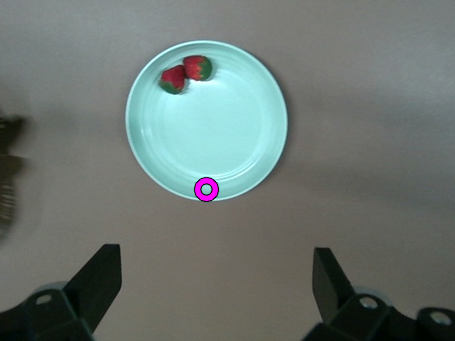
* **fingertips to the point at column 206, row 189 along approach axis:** 26.4 cm
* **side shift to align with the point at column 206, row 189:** left: 3.2 cm
